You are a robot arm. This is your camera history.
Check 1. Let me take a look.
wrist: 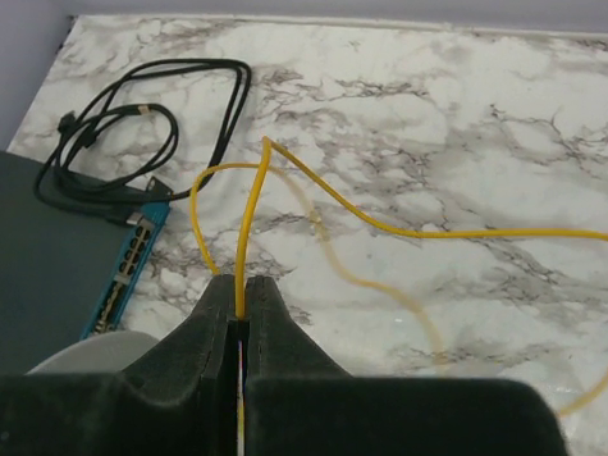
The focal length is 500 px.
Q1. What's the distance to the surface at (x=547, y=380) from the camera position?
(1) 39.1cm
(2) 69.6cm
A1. 1

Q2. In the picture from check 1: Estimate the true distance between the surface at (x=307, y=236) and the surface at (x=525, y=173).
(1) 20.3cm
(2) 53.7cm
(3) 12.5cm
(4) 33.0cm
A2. 1

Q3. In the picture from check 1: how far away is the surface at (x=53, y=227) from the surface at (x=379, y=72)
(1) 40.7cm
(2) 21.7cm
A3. 1

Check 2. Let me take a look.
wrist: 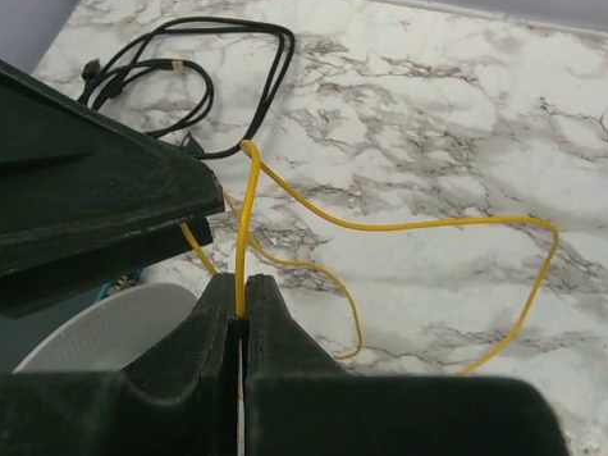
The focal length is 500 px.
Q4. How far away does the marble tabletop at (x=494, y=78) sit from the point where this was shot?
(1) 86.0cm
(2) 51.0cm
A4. 2

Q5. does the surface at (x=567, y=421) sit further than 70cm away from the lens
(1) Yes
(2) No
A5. 2

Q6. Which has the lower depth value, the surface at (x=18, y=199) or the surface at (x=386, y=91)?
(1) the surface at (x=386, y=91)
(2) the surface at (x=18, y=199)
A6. 2

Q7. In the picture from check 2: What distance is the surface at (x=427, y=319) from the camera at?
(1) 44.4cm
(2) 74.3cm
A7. 1

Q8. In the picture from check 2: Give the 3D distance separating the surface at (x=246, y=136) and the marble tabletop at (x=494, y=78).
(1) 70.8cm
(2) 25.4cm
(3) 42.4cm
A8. 2

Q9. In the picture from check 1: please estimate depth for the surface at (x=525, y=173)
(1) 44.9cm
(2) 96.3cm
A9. 1

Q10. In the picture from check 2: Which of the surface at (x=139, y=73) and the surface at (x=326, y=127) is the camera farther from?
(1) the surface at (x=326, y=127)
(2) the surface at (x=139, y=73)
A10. 2

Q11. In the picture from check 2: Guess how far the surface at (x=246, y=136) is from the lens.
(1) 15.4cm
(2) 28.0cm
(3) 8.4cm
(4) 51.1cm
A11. 4

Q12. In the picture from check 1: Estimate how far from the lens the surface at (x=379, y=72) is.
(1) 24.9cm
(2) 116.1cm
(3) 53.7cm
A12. 3

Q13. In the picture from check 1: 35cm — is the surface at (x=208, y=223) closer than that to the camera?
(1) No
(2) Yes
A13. 1

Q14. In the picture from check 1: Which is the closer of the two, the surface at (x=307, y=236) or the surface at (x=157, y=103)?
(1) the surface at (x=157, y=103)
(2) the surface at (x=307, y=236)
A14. 2

